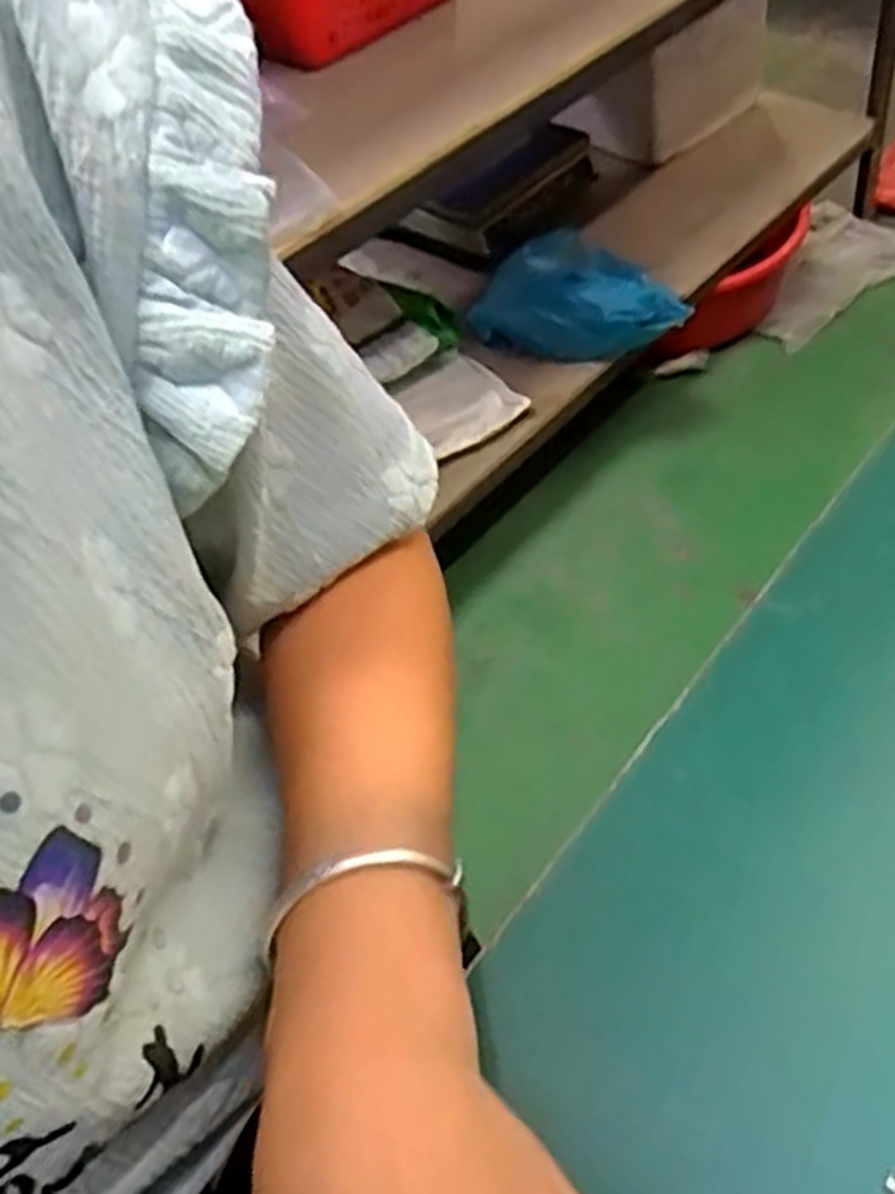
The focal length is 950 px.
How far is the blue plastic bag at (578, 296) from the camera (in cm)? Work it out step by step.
Edge pixels: (469, 310), (692, 310)
True size ≈ 29.8 cm
Size in the image = 692 − 469 = 223 px
Distance = focal length × true size / size in the image = 950 × 29.8 / 223 = 127.0 cm
